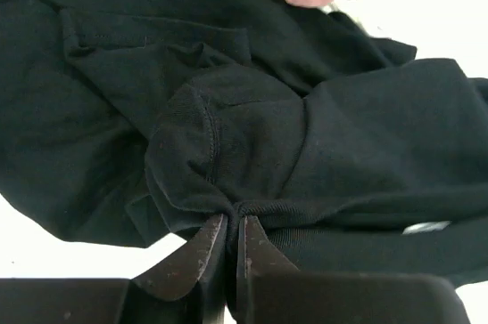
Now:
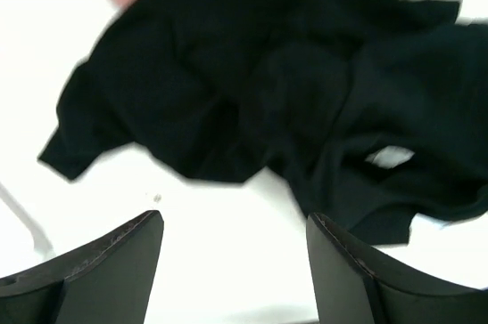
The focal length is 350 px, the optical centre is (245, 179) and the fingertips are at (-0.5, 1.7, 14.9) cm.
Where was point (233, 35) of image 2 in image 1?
[150, 41]
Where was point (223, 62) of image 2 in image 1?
[132, 77]
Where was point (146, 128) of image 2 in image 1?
[3, 160]
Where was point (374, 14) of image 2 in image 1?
[332, 43]
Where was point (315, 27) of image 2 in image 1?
[260, 50]
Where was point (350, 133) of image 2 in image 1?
[307, 201]
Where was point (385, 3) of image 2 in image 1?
[346, 32]
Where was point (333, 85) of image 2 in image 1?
[284, 131]
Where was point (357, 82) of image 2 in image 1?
[316, 129]
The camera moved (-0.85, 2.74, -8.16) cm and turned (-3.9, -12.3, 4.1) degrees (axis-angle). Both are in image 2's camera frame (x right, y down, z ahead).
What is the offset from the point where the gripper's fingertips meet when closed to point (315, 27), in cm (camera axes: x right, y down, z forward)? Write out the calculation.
Same point in image 1: (260, 50)
Lens distortion: small, but the parallax is too slight for a reliable depth
Depth ≈ 29.4 cm
Right of the camera = (x - centre x) · depth / focal length = (315 - 245) · 29.4 / 350 = 5.9 cm
Down from the camera = (y - centre y) · depth / focal length = (27 - 179) · 29.4 / 350 = -12.8 cm
From the fingertips = (right, down, depth) - fingertips = (5.9, -12.8, 29.4) - (-0.5, 1.7, 14.9) = (6.4, -14.5, 14.5) cm
Between the fingers? no
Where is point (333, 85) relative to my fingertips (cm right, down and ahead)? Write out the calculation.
Same point in image 1: (284, 131)
Lens distortion: small
With the camera's turn undone = (284, 131) rotated by (3.9, 12.3, -4.1) degrees = (359, 98)
Disparity in x = 359 - 333 = 26 px
Pixels from centre = 359 - 245 = 114 px
Depth = (focal length · move right - pixels from centre · move ahead) / disparity = (350 · (-0.85) - 114 · (-8.16)) / 26 = (-297.5 - (-930.24)) / 26 = 632.74 / 26 = 24.3 cm
Right of the camera = (x - centre x) · depth / focal length = (333 - 245) · 24.3 / 350 = 6.1 cm
Down from the camera = (y - centre y) · depth / focal length = (85 - 179) · 24.3 / 350 = -6.5 cm
From the fingertips = (right, down, depth) - fingertips = (6.1, -6.5, 24.3) - (-0.5, 1.7, 14.9) = (6.6, -8.2, 9.4) cm
Between the fingers? no
